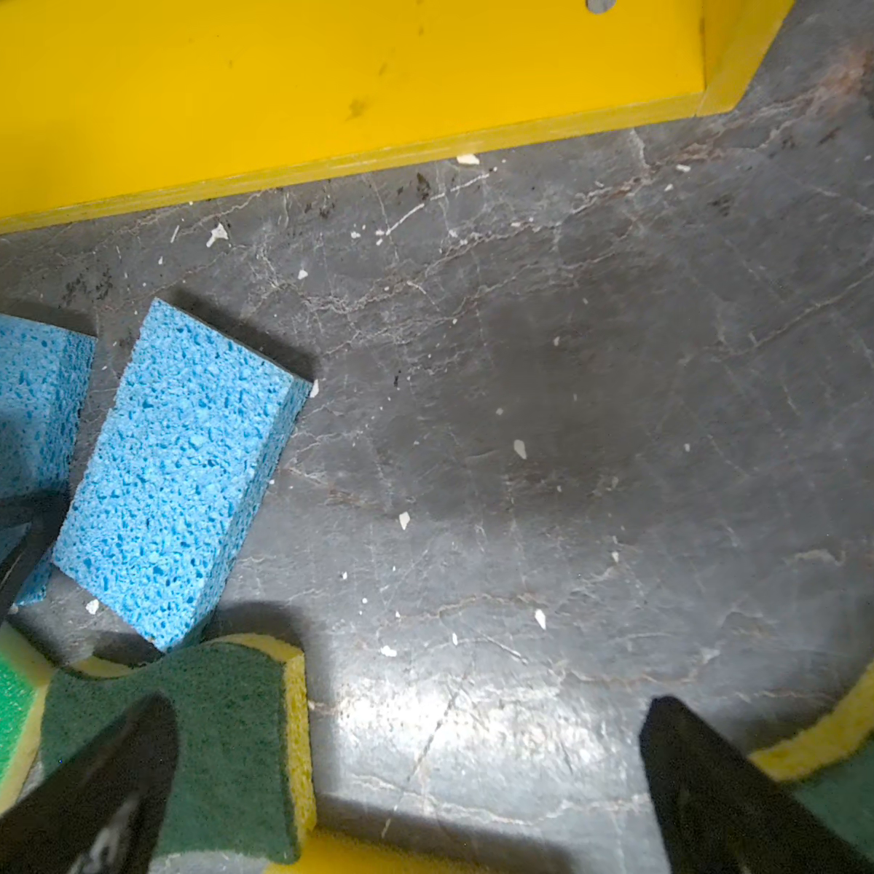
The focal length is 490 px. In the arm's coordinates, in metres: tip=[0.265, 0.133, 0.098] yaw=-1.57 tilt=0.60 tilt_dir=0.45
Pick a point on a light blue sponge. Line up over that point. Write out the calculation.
Light blue sponge: at (197, 429)
Spot straight below the gripper: (474, 599)
Error right in the image ≈ -0.111 m
Error up in the image ≈ 0.061 m
Image right, in the arm's axes = (cos(yaw), sin(yaw)) = (cos(-1.57), sin(-1.57)) = (0.001, -1.000)
Image up, in the arm's axes = (-sin(yaw), cos(yaw)) = (1.000, 0.001)
Move = error right × image right + error up × image up = -0.111 × (0.001, -1.000) + 0.061 × (1.000, 0.001) = (0.061, 0.111) m
Target = tip + move = (0.265, 0.133) + (0.061, 0.111) = (0.326, 0.244) m
Length of the move = √(0.061² + 0.111²) = 0.127 m
Already lined up (within 0.02 m)? 0.127 ≥ 0.02, so no
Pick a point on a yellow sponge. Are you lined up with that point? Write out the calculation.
Yellow sponge: at (342, 848)
Spot straight below the gripper: (474, 599)
Error right in the image ≈ -0.050 m
Error up in the image ≈ -0.088 m
Image right, in the arm's axes = (cos(yaw), sin(yaw)) = (cos(-1.57), sin(-1.57)) = (0.001, -1.000)
Image up, in the arm's axes = (-sin(yaw), cos(yaw)) = (1.000, 0.001)
Move = error right × image right + error up × image up = -0.050 × (0.001, -1.000) + (-0.088) × (1.000, 0.001) = (-0.088, 0.050) m
Target = tip + move = (0.265, 0.133) + (-0.088, 0.050) = (0.177, 0.183) m
Length of the move = √((-0.088)² + 0.050²) = 0.101 m
Lined up (within 0.02 m)? 0.101 ≥ 0.02, so no
